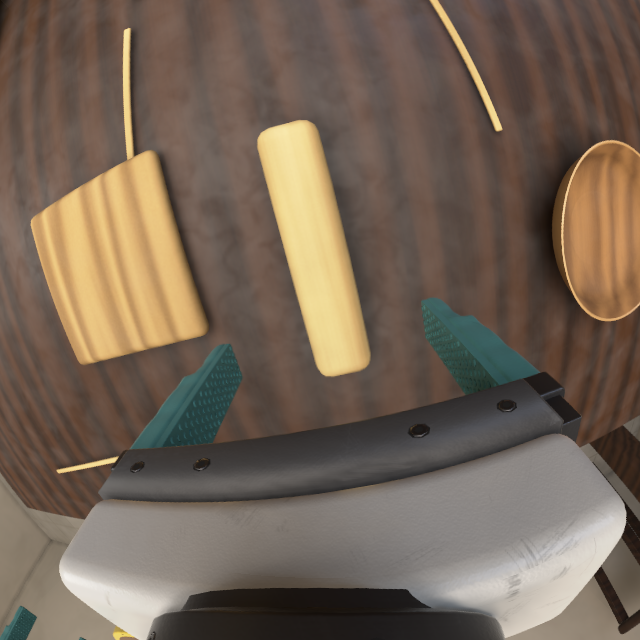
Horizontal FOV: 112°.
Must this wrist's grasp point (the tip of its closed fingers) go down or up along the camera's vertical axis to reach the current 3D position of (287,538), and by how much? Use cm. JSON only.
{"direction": "down", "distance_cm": 2.4}

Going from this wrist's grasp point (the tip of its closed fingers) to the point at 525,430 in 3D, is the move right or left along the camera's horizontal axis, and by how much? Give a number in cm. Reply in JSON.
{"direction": "right", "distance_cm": 3.6}

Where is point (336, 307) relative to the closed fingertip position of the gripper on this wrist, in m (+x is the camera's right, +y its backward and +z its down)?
(0.009, -0.077, -0.022)

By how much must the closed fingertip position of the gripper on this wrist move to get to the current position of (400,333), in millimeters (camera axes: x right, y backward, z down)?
(71, -117, 1)

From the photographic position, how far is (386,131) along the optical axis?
241 millimetres

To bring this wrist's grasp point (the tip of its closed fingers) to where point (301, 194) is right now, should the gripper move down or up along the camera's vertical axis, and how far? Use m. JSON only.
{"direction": "up", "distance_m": 0.106}

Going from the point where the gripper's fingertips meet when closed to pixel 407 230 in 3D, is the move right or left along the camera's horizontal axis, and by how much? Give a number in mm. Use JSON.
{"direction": "right", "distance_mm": 71}

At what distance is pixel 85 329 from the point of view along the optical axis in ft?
0.936

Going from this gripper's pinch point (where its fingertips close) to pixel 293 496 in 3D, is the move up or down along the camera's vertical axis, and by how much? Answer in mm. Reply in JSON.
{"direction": "down", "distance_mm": 22}

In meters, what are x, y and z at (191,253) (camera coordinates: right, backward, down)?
(-0.116, -0.278, -0.060)

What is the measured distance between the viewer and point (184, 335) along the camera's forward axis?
28.6 centimetres

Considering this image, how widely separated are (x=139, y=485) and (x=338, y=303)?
0.213 m

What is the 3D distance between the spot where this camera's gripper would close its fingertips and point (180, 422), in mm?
96

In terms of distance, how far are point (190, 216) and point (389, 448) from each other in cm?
26.9

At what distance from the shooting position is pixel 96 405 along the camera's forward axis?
340mm

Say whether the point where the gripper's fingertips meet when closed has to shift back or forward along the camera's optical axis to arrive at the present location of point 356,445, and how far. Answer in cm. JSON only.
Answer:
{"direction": "back", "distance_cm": 12.0}

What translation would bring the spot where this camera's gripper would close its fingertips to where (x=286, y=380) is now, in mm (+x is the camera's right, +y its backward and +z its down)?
(-38, -135, 48)

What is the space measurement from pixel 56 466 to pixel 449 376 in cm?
61.6

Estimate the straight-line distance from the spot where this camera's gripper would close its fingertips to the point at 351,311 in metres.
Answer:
0.085

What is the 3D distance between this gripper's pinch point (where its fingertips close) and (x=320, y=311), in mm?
81
